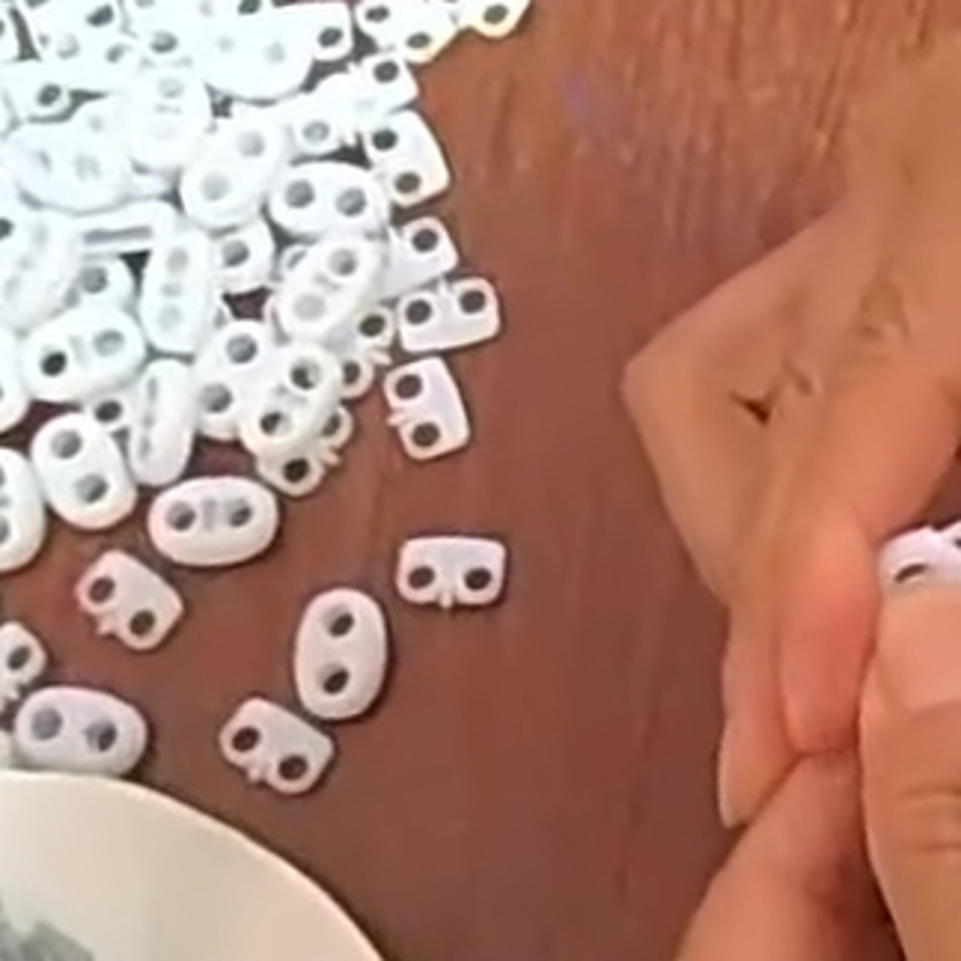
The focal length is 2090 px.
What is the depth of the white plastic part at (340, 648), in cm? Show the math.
Edges: (340, 588), (340, 724)
Actual span ≈ 2.4 cm
Apparent span = 724 - 588 = 136 px
Depth = focal length · actual span / apparent span = 2090 · 2.4 / 136 = 36.9 cm
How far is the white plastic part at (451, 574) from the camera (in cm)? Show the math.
Edges: (394, 575), (507, 575)
Actual span ≈ 2.0 cm
Apparent span = 507 - 394 = 113 px
Depth = focal length · actual span / apparent span = 2090 · 2.0 / 113 = 37.0 cm
